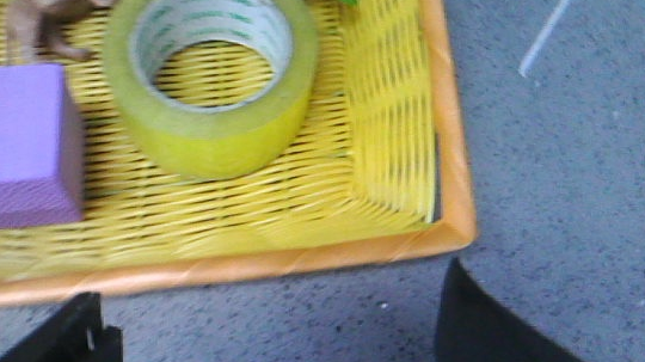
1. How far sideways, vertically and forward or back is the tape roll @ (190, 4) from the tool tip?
Left 45 millimeters, up 42 millimeters, forward 241 millimeters
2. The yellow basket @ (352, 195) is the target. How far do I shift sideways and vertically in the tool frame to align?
Right 44 millimeters, down 54 millimeters
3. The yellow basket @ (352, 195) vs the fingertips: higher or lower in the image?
Higher
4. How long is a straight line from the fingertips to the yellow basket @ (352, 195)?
207 millimeters
